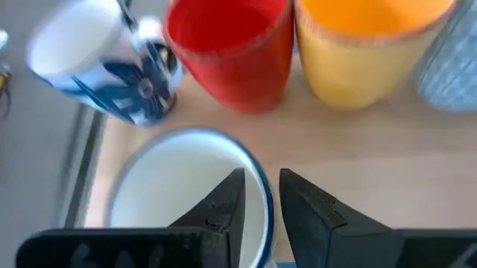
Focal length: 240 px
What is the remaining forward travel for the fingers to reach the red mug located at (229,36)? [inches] 5.3 in
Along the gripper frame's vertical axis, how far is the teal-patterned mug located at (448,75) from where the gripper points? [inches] Up: 1.5 in
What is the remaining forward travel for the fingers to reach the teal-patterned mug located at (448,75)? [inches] 2.9 in
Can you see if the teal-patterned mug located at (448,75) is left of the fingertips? Nope
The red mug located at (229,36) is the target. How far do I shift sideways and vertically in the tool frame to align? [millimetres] Left: 21 mm; up: 66 mm
